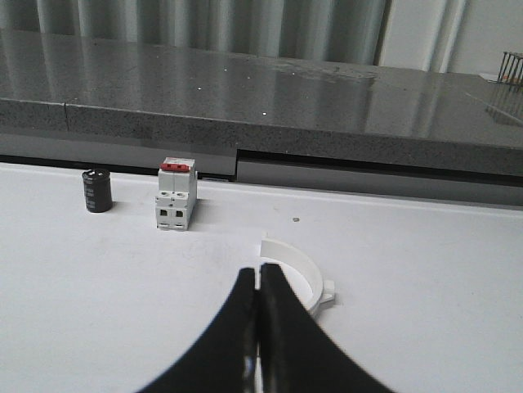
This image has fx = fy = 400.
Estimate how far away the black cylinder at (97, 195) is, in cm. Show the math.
Actual span ≈ 5.4 cm
Edges: (95, 168), (99, 212)
Span in the image = √((99 - 95)² + (212 - 168)²) = 44 px
Distance = focal length · actual span / span in the image = 400 · 5.4 / 44 = 49.1 cm
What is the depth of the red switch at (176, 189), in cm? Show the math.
Actual span ≈ 8.2 cm
Edges: (174, 228), (178, 158)
Span in the image = √((178 - 174)² + (228 - 158)²) = 70 px
Distance = focal length · actual span / span in the image = 400 · 8.2 / 70 = 46.9 cm
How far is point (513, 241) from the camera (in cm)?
51.3
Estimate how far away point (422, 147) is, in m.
0.54
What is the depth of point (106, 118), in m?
0.54
